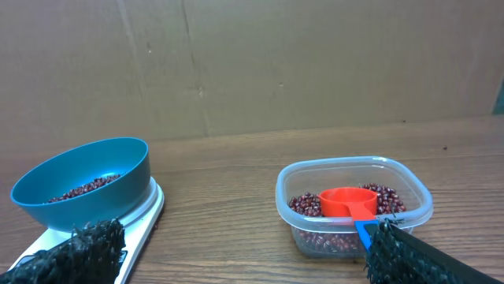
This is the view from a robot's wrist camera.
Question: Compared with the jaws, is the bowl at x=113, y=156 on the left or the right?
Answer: left

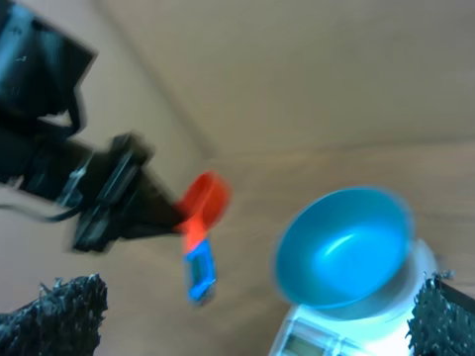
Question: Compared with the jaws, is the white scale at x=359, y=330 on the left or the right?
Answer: right

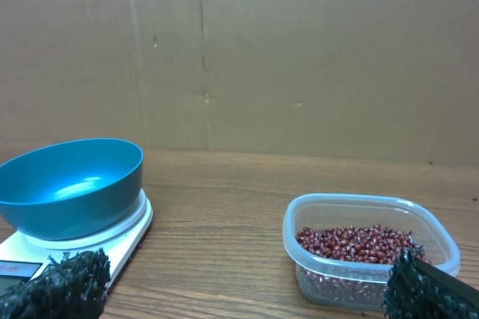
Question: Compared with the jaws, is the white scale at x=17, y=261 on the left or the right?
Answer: left

